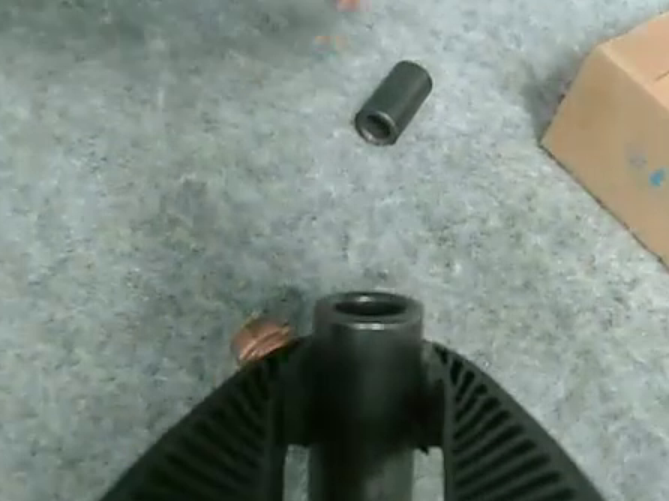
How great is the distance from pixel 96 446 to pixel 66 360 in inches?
0.99

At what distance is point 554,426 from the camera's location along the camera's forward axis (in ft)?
0.637

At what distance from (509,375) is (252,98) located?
13.5 centimetres

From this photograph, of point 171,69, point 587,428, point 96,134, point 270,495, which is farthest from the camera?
point 171,69

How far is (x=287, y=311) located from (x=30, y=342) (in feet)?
0.222

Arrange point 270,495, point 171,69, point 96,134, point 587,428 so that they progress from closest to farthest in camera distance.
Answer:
point 270,495 < point 587,428 < point 96,134 < point 171,69

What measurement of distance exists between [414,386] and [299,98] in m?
0.165

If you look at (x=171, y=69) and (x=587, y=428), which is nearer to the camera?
(x=587, y=428)

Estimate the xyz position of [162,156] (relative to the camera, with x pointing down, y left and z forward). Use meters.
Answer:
(-0.031, 0.057, 0.231)

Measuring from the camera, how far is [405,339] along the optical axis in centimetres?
11.0

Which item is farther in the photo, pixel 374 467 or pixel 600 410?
pixel 600 410

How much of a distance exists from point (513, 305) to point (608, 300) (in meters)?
0.035

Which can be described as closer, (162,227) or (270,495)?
(270,495)

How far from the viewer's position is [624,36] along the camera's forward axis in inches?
9.04

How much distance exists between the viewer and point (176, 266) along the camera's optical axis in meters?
0.208

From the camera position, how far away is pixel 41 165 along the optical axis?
22.2cm

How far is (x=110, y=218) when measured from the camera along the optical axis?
214 mm

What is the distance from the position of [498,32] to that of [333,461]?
242 mm

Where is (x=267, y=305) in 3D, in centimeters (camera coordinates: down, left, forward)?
(1.6, 2.0, 20.5)

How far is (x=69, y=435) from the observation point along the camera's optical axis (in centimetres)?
17.7

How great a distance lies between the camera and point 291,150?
0.789 feet

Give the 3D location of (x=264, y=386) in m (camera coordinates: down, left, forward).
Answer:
(0.022, 0.011, 0.111)

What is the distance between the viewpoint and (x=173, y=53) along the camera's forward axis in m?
0.259
